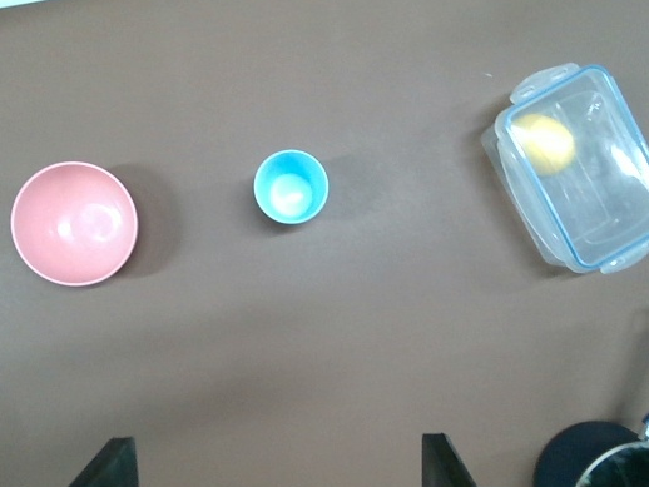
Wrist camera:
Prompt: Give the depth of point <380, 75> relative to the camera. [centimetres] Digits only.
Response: 59.2

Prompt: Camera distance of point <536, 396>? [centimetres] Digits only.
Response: 60.1

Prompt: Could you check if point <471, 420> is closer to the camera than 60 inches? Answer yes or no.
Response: yes

